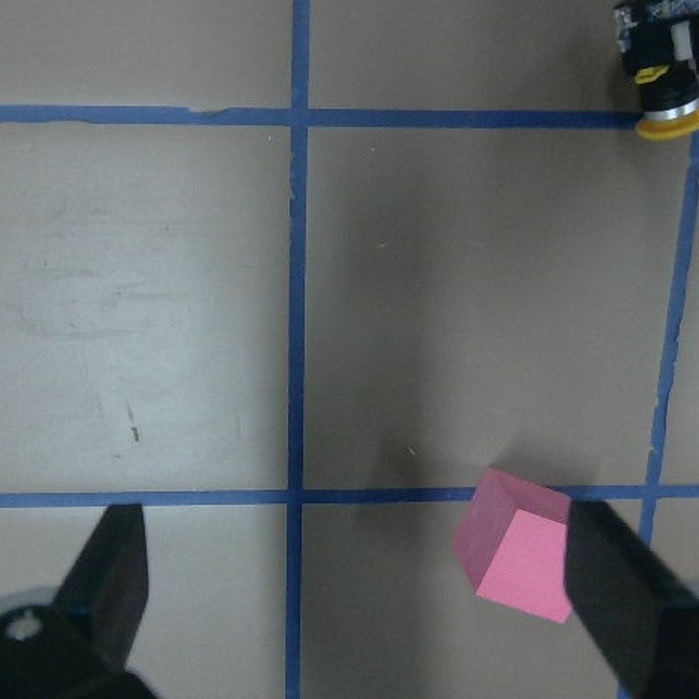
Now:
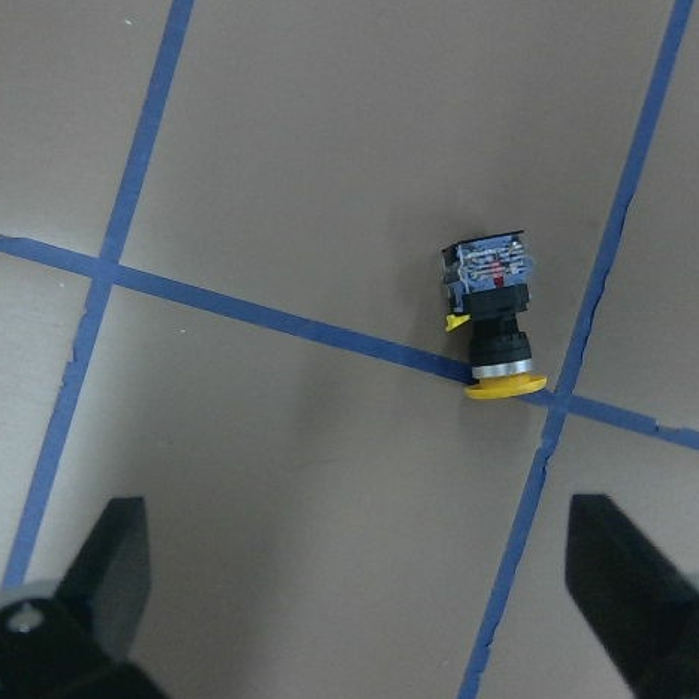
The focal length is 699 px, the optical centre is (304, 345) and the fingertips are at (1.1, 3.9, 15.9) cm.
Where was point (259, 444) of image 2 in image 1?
[456, 226]
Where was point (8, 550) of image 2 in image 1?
[286, 357]
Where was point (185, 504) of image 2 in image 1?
[408, 288]
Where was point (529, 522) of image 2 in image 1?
[692, 230]
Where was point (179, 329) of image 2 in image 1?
[371, 149]
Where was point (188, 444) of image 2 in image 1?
[399, 241]
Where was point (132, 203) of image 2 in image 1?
[305, 53]
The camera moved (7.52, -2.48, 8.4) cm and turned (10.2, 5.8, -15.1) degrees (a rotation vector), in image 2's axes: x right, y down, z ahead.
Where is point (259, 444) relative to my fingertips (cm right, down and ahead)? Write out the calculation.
In image 1: (456, 226)
Lens distortion: small
With the camera's turn undone = (456, 226) rotated by (-10.2, -5.8, 15.1) degrees = (392, 384)
Shift in x = 392 − 259 = 133 px
Pixels from centre = 392 − 304 = 88 px
Depth = (focal length × move right − pixels from centre × move ahead) / shift = (699 × 7.52 − 88 × 8.4) / 133 = (5256.48 − 739.2) / 133 = 4517.28 / 133 = 34.0 cm
Right of the camera = (x − centre x) × depth / focal length = (259 − 304) × 34.0 / 699 = -2.2 cm
Down from the camera = (y − centre y) × depth / focal length = (444 − 345) × 34.0 / 699 = 4.8 cm
From the fingertips = (right, down, depth) − fingertips = (-2.2, 4.8, 34.0) − (1.1, 3.9, 15.9) = (-3.3, 0.9, 18.1) cm
Between the fingers? no
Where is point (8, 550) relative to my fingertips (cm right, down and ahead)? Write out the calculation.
In image 1: (286, 357)
Lens distortion: small
With the camera's turn undone = (286, 357) rotated by (-10.2, -5.8, 15.1) degrees = (195, 468)
Shift in x = 195 − 8 = 187 px
Pixels from centre = 195 − 304 = -109 px
Depth = (focal length × move right − pixels from centre × move ahead) / shift = (699 × 7.52 − (-109) × 8.4) / 187 = (5256.48 − (-915.6)) / 187 = 6172.08 / 187 = 33.0 cm
Right of the camera = (x − centre x) × depth / focal length = (8 − 304) × 33.0 / 699 = -14.0 cm
Down from the camera = (y − centre y) × depth / focal length = (550 − 345) × 33.0 / 699 = 9.7 cm
From the fingertips = (right, down, depth) − fingertips = (-14.0, 9.7, 33.0) − (1.1, 3.9, 15.9) = (-15.1, 5.8, 17.1) cm
Between the fingers? no
